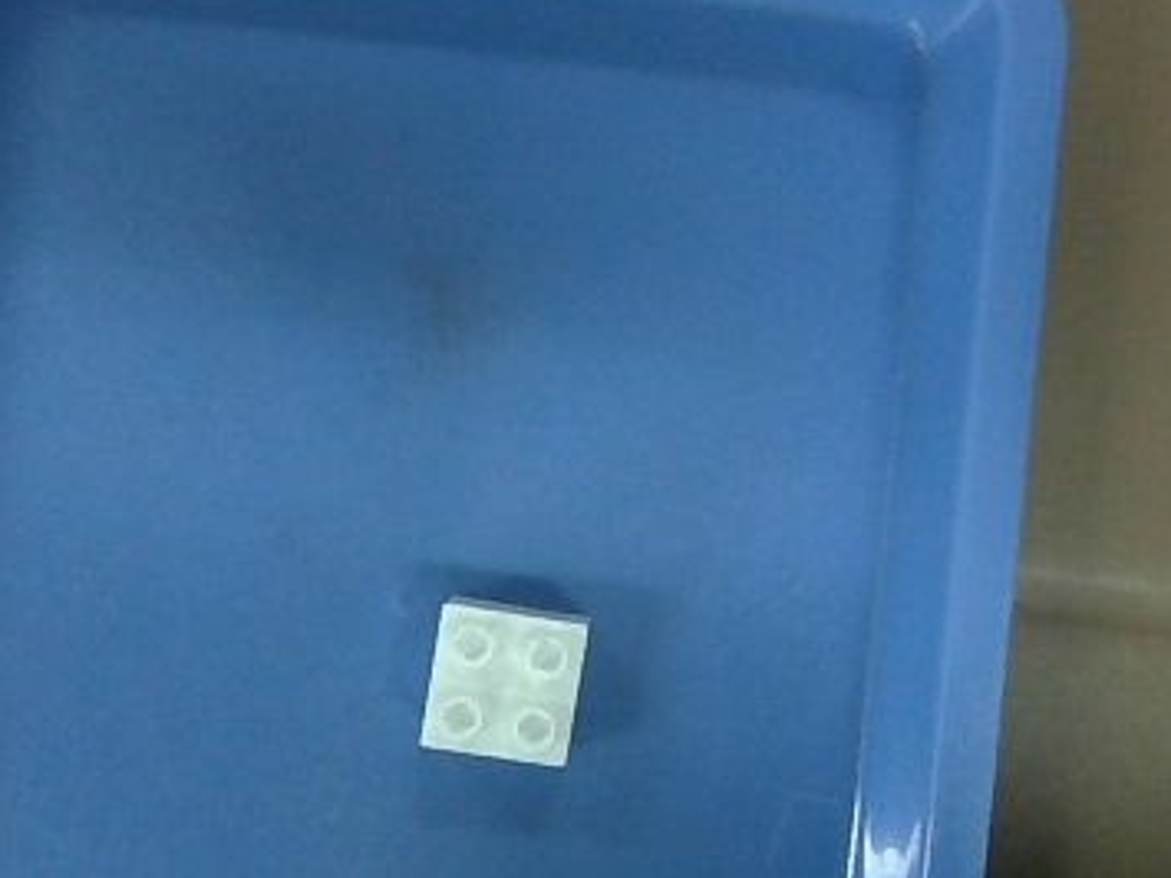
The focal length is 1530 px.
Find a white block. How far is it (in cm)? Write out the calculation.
Pixel: (506, 671)
Endpoints: (493, 759), (516, 608)
Size in pixels = √((516 − 493)² + (759 − 608)²) = 153 px
Actual size ≈ 3.3 cm
Depth = focal length × actual size ÷ size in pixels = 1530 × 3.3 ÷ 153 = 33.0 cm
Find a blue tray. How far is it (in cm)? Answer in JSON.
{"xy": [315, 216], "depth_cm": 34.2}
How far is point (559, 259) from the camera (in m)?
0.35
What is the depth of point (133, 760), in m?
0.35
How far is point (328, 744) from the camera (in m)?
0.35
